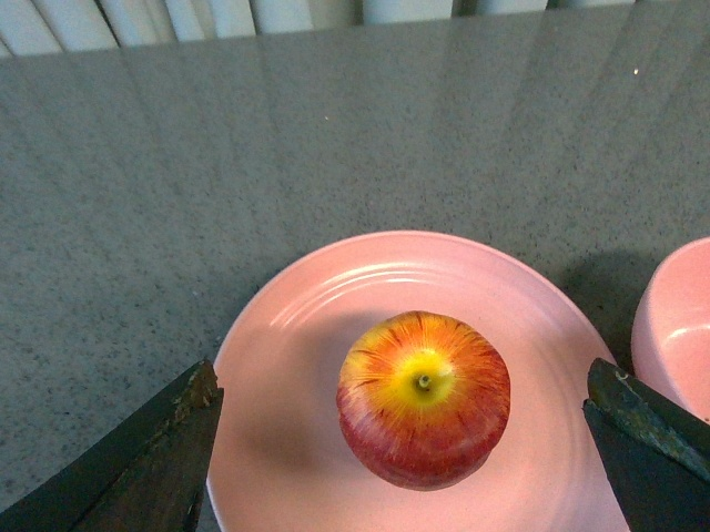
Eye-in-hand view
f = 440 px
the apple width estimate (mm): 65
